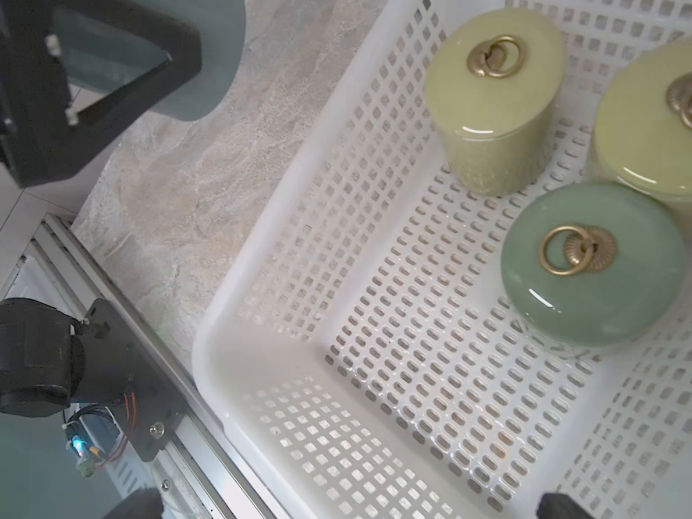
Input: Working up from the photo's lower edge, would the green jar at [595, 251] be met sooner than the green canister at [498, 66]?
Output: yes
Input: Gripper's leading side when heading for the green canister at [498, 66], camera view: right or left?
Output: right
